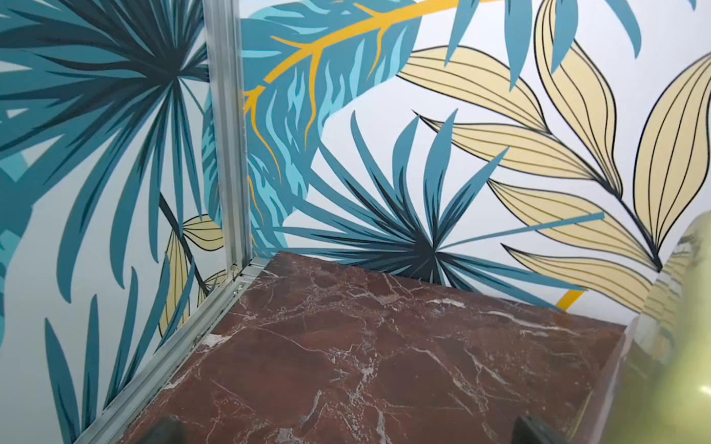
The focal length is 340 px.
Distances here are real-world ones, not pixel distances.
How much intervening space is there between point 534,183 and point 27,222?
21.10 inches

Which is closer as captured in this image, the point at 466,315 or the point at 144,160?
the point at 144,160

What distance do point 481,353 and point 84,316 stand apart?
0.430 m

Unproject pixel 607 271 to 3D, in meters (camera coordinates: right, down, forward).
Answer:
(0.354, 0.066, 0.492)

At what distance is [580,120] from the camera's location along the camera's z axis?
434 mm

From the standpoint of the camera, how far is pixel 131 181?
0.352 m

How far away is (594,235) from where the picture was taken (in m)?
0.478

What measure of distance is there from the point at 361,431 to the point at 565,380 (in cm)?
25.1

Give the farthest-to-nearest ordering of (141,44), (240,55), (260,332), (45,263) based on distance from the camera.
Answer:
1. (240,55)
2. (260,332)
3. (141,44)
4. (45,263)

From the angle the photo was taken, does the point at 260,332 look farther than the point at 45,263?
Yes

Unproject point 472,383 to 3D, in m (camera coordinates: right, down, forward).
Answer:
(0.130, 0.169, 0.379)

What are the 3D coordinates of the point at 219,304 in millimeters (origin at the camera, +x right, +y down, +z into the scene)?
(-189, 109, 468)

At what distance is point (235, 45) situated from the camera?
460 millimetres

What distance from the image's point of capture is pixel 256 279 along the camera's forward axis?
0.508 meters

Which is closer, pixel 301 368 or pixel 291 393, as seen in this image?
pixel 291 393

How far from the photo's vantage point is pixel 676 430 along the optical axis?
0.106 metres

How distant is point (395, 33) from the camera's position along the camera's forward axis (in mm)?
435

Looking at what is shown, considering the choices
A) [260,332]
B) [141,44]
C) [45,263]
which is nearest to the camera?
[45,263]

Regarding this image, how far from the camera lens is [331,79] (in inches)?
18.36

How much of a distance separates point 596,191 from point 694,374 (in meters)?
0.416

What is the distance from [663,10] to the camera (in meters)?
0.385

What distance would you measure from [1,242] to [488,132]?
49.5cm

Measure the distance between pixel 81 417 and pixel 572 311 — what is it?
0.631 meters
